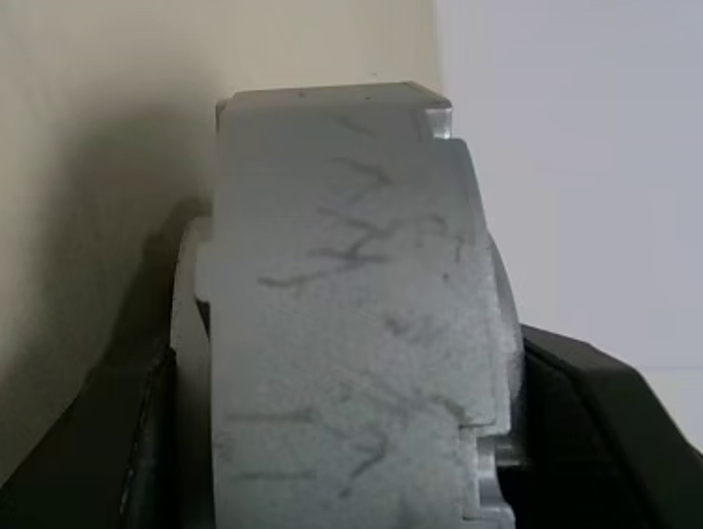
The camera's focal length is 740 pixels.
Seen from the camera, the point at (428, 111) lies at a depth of 90 mm.
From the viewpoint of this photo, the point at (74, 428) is 67 mm away.
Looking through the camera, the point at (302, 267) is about 74 mm away.
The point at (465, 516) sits 67 mm from the camera.
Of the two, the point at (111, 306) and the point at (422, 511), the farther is the point at (111, 306).
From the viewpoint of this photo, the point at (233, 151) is 83 mm away.
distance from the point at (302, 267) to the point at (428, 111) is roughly 28 mm
